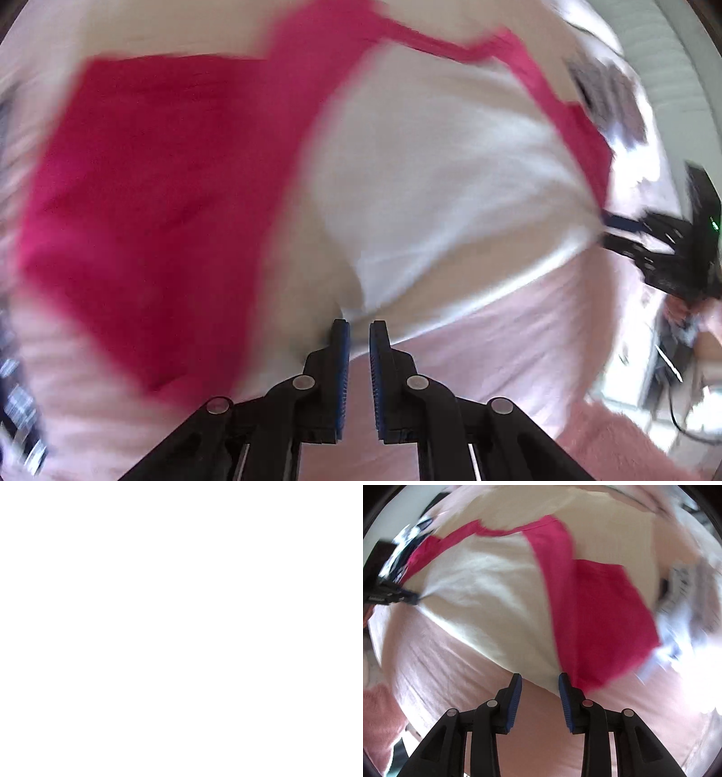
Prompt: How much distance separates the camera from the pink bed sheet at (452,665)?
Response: It's roughly 16.3 centimetres from the lens.

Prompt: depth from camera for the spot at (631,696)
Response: It's roughly 13.1 centimetres from the lens.

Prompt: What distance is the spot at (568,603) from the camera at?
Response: The depth is 15.4 centimetres.

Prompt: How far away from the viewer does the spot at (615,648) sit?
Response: I'd estimate 13.9 centimetres.

